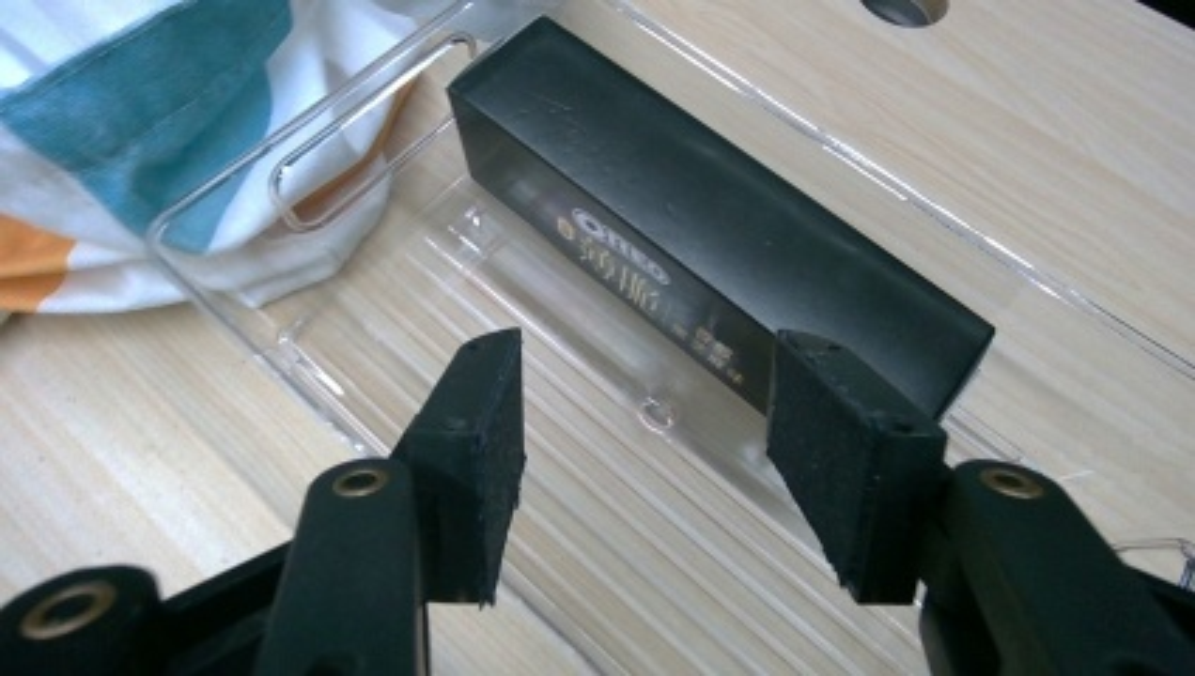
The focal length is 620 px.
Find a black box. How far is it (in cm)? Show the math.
Location: (737, 263)
Endpoints: (461, 75), (939, 413)
Apparent size = sqrt((939 - 461)^2 + (413 - 75)^2) = 585 px
Real size ≈ 18.3 cm
Distance = focal length * real size / apparent size = 620 * 18.3 / 585 = 19.4 cm
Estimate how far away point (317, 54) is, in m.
0.216
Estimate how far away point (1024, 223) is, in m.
0.268
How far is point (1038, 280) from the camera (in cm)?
25.6
